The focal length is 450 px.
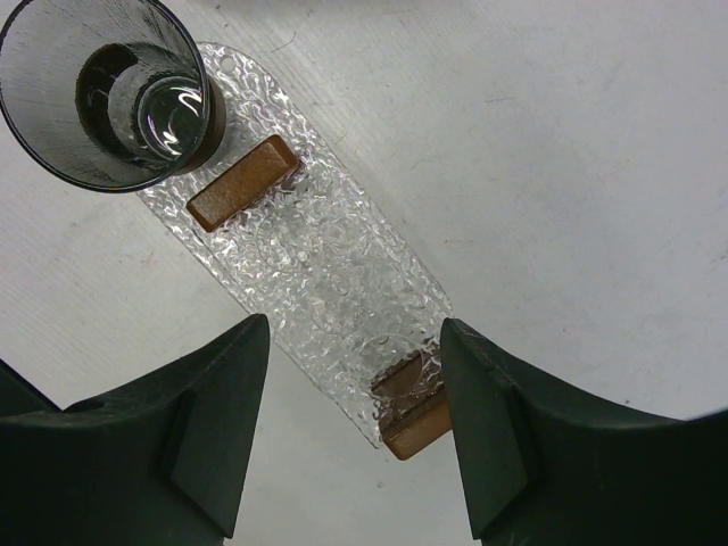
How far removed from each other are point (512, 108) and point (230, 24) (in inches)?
7.59

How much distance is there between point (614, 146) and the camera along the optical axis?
31.7cm

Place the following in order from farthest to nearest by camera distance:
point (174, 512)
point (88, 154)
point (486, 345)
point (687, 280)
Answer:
point (687, 280), point (88, 154), point (486, 345), point (174, 512)

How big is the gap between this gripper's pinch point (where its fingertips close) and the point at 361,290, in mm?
171

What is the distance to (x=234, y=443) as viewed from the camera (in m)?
0.11

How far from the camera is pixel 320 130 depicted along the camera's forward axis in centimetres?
29.7

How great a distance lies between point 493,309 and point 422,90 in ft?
0.54

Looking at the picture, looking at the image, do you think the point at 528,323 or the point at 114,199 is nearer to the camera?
the point at 114,199

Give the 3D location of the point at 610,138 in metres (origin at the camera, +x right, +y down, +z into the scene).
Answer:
(0.177, -0.095, 0.316)

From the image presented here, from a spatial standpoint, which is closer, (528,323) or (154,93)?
(154,93)

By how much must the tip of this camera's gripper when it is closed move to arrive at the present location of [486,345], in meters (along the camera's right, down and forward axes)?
(0.035, 0.000, -0.035)

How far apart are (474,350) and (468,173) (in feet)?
0.74

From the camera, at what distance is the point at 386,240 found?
0.31 metres

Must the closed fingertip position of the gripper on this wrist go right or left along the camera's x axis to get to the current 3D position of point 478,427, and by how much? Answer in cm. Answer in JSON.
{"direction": "right", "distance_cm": 3.0}

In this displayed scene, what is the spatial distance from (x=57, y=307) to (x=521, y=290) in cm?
33.1

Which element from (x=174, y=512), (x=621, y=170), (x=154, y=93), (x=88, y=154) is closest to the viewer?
(x=174, y=512)

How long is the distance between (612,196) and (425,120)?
0.490 feet

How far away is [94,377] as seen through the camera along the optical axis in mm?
319

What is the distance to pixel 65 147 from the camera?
19.7 centimetres

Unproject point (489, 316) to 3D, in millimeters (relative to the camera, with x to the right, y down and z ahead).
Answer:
(96, 34, 336)

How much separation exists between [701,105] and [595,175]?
3.52 inches

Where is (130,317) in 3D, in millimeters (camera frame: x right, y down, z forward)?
(-162, 33, 312)

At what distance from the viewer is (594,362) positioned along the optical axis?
1.154 feet

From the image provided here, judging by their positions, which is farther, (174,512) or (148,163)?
(148,163)

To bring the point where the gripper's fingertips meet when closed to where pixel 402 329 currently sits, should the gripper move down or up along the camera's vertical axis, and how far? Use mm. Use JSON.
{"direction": "down", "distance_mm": 24}

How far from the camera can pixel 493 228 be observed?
0.32m

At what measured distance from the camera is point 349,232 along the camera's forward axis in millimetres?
311
